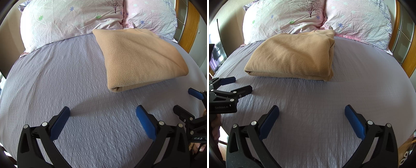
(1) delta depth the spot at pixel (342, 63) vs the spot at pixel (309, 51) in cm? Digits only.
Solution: 5.6
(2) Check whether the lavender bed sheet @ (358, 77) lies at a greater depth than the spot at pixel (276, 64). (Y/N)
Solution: Y
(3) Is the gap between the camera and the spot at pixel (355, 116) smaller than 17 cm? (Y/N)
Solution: Y
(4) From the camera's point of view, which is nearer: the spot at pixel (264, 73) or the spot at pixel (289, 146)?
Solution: spot at pixel (289, 146)
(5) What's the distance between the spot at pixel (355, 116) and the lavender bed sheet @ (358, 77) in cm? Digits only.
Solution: 11.2
